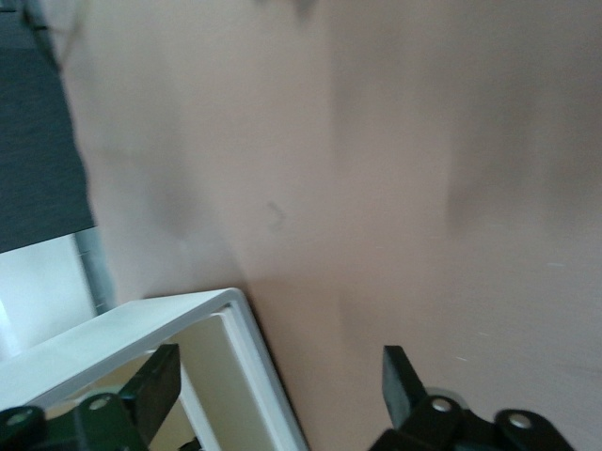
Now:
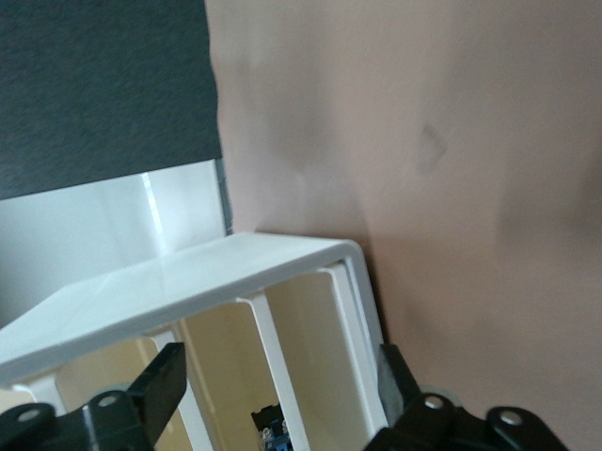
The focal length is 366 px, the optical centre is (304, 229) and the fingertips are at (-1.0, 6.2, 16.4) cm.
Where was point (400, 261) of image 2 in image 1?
[272, 296]
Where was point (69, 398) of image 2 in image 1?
out of view
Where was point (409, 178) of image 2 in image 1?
[266, 236]
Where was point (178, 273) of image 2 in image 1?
[77, 346]
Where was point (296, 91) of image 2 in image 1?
[172, 177]
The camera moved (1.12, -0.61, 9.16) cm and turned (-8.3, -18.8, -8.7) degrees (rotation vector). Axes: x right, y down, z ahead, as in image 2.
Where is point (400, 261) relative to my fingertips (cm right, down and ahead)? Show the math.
Same point in image 1: (272, 296)
Lens distortion: small
Corrected for the turn = (272, 296) rotated by (8.3, 18.8, 8.7) degrees = (387, 246)
Shift in y = 246 - 261 = -15 px
Pixels from centre = 246 - 229 = 17 px
Depth = (focal length * move down - pixels from centre * move ahead) / shift = (366 * (-0.61) - 17 * 9.16) / (-15) = (-223.26 - 155.72) / (-15) = -378.98 / (-15) = 25.3 cm
Right of the camera = (x - centre x) * depth / focal length = (400 - 304) * 25.3 / 366 = 6.6 cm
Down from the camera = (y - centre y) * depth / focal length = (261 - 229) * 25.3 / 366 = 2.2 cm
From the fingertips = (right, down, depth) - fingertips = (6.6, 2.2, 25.3) - (-1.0, 6.2, 16.4) = (7.6, -4.0, 8.9) cm
Between the fingers? no
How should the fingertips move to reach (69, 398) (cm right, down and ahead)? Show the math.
Same point in image 1: out of view, so can't triangulate
Depth: about 22.1 cm
Right of the camera: about -14.4 cm
Down from the camera: about 10.4 cm
From the fingertips = (right, down, depth) - fingertips = (-14.4, 10.4, 22.1) - (-1.0, 6.2, 16.4) = (-13.4, 4.2, 5.7) cm
Between the fingers? no
